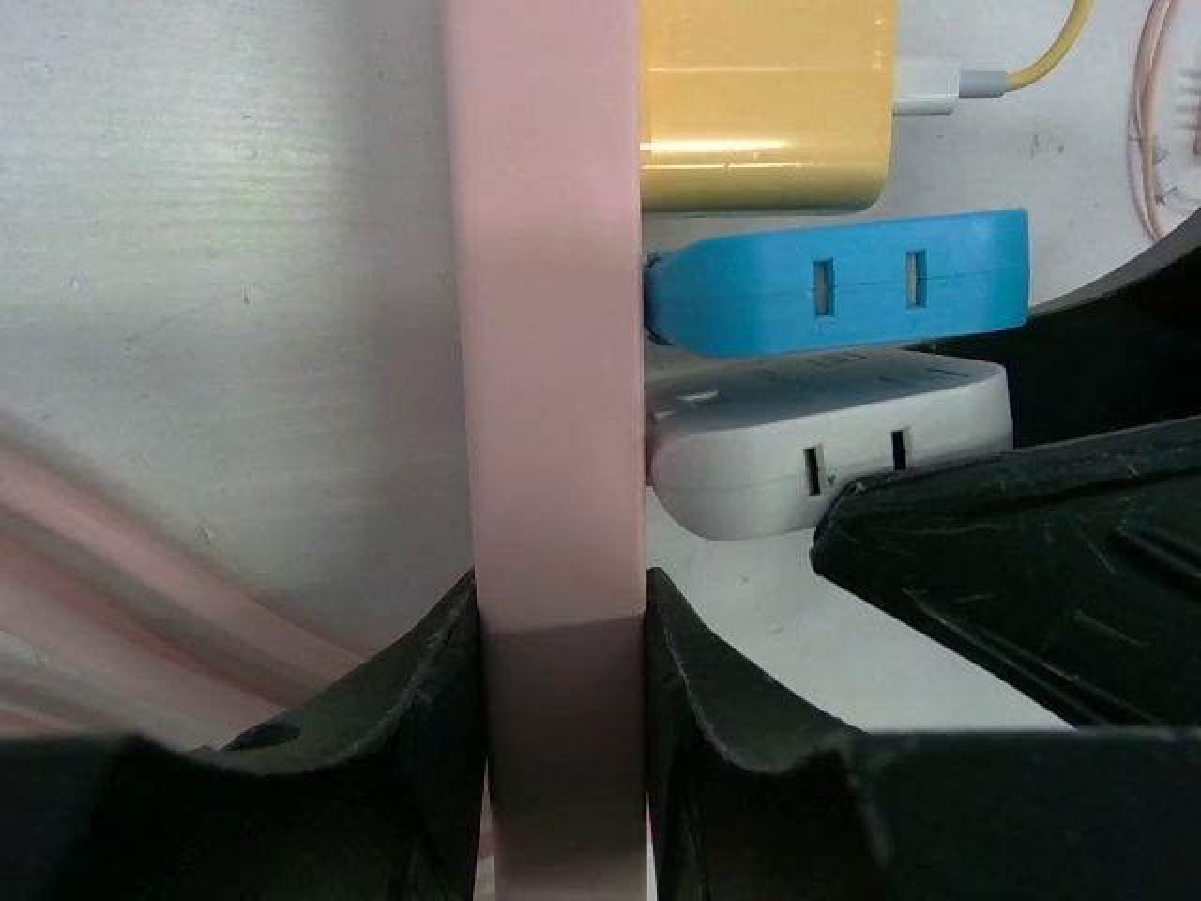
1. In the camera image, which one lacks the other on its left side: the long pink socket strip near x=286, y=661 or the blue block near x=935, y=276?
the long pink socket strip
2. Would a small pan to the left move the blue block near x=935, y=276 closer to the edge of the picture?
yes
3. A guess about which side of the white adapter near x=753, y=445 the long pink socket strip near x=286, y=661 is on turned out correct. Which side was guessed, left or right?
left
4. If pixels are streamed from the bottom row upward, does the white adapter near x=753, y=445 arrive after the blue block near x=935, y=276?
no
